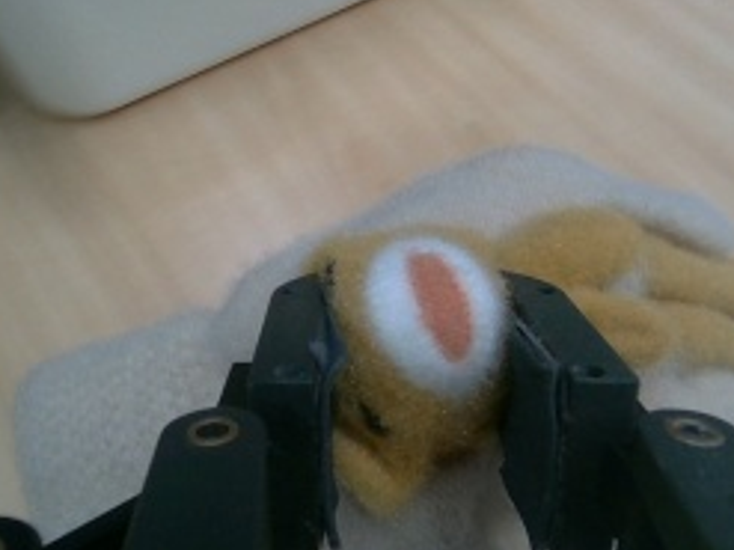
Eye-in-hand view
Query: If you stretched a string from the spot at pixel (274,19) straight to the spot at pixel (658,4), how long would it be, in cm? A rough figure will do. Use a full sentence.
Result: The segment joining the spot at pixel (274,19) and the spot at pixel (658,4) has a length of 21 centimeters.
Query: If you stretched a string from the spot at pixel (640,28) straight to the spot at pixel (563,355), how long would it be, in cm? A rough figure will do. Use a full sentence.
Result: The segment joining the spot at pixel (640,28) and the spot at pixel (563,355) has a length of 33 centimeters.
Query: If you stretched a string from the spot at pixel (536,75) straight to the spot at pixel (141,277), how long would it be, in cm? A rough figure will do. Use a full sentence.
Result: The segment joining the spot at pixel (536,75) and the spot at pixel (141,277) has a length of 22 centimeters.
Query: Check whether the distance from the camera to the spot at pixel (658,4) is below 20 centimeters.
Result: no
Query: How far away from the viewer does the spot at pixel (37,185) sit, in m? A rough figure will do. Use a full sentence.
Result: The spot at pixel (37,185) has a depth from the camera of 0.29 meters.
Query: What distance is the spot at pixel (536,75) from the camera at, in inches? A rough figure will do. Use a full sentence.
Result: The spot at pixel (536,75) appears at a camera distance of 13 inches.
